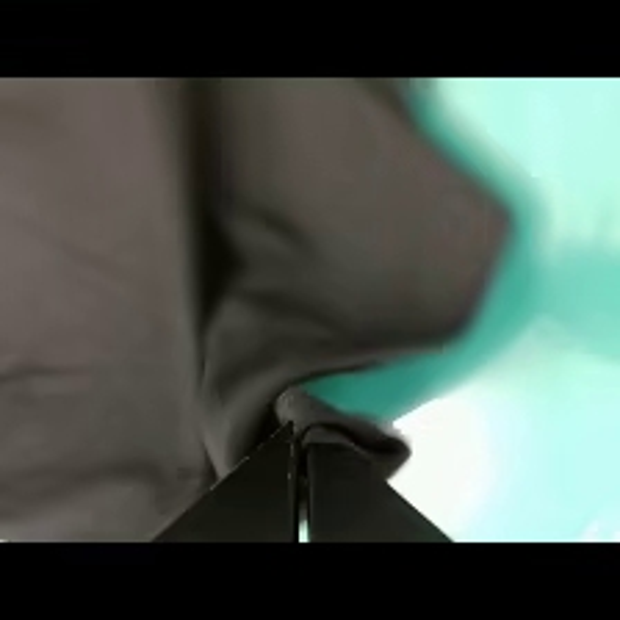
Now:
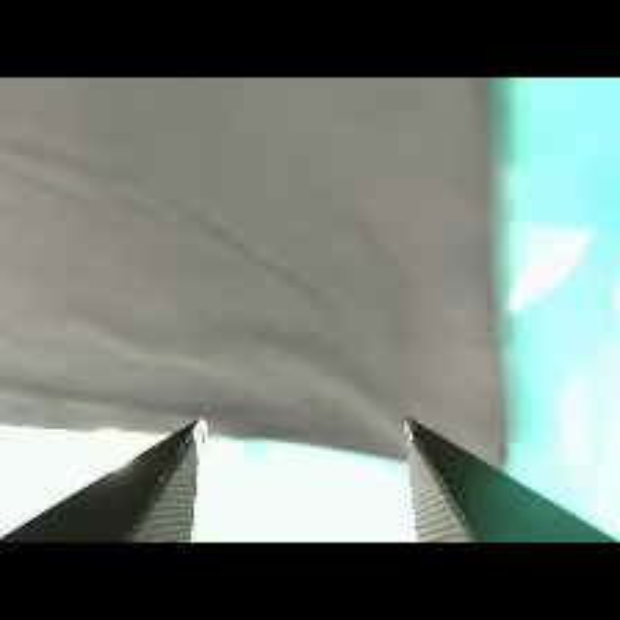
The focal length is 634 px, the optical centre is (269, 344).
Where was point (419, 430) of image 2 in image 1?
on the gripper
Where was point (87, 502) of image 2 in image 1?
on the gripper
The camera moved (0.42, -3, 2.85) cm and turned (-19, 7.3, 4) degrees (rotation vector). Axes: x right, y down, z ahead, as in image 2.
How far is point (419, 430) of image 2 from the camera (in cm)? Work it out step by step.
In image 1: it moves with the camera, so can't triangulate
Depth by eye: about 15.4 cm
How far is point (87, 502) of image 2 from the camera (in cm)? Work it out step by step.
In image 1: it moves with the camera, so can't triangulate
Depth by eye: about 11.7 cm
